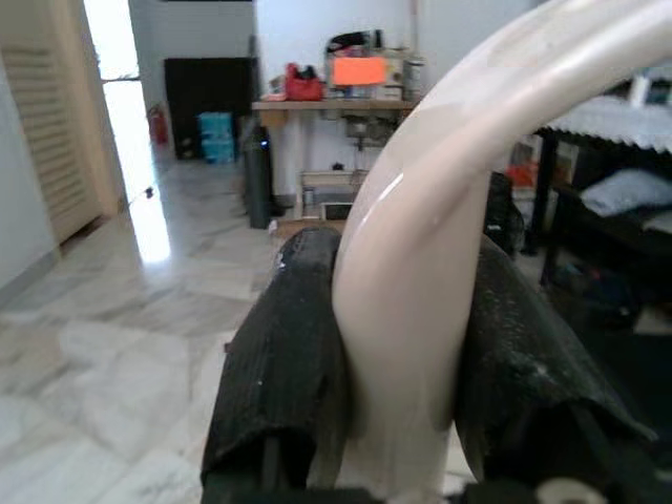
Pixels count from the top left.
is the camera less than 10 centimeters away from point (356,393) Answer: Yes.
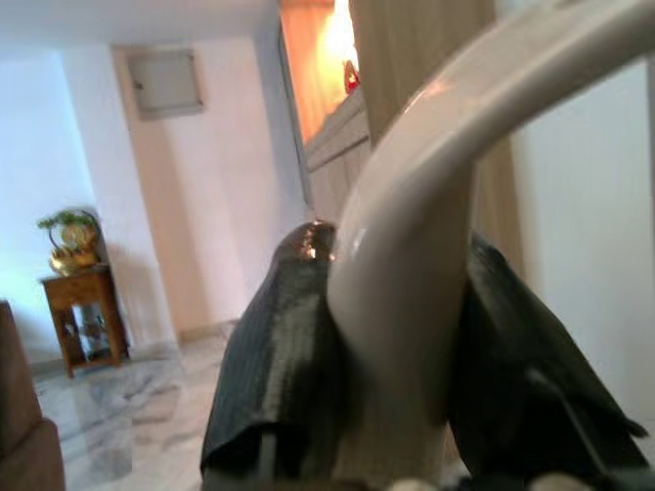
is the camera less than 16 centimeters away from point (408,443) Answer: Yes.
